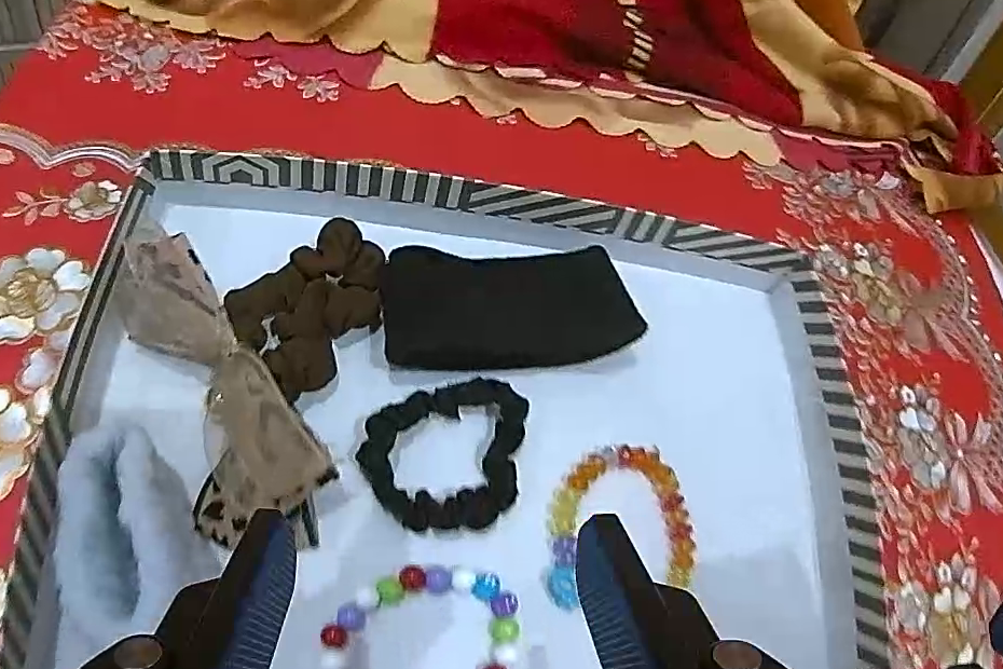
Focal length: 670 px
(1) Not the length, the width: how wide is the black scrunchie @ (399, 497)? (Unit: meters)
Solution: 0.062 meters
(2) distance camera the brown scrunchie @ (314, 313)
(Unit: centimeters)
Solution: 25.8 centimeters
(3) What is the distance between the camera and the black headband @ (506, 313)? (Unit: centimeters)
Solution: 26.4 centimeters
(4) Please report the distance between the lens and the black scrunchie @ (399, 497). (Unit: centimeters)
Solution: 24.2 centimeters
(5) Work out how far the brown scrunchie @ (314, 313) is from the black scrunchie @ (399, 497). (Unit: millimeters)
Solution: 79 millimeters
